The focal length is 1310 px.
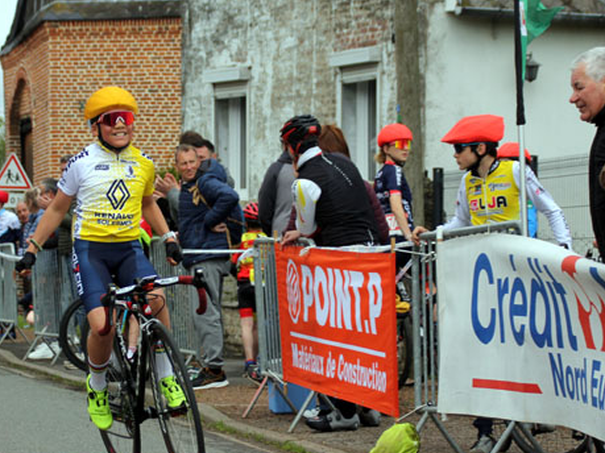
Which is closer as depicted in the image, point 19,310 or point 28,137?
point 19,310

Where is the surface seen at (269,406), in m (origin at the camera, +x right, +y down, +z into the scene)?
(-0.26, 1.43, 10.36)

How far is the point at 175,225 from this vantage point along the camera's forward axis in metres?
14.5

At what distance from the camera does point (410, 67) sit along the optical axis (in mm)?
14490

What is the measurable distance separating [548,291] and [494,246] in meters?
0.54

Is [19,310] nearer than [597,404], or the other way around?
[597,404]

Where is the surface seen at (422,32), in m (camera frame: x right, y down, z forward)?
(1.61, -2.62, 17.65)

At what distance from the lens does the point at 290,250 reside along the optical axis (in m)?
9.39

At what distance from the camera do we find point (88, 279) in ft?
24.7

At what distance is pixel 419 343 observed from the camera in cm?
792

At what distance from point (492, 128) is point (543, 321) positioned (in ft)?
6.33

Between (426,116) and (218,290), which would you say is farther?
(426,116)

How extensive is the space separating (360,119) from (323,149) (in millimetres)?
9204

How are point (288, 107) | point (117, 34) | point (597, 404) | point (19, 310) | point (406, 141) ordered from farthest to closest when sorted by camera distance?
point (117, 34), point (288, 107), point (19, 310), point (406, 141), point (597, 404)

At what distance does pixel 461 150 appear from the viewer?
8.47 m

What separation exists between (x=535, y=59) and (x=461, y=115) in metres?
1.31

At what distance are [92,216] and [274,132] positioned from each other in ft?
44.2

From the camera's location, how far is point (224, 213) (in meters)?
11.7

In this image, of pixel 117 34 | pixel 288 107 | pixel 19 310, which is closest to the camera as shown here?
pixel 19 310

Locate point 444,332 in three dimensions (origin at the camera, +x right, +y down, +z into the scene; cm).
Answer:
(83, 62, 762)

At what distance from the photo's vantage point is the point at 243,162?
22.5 m

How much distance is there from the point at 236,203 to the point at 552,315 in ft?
18.1

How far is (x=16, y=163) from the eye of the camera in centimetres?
2258
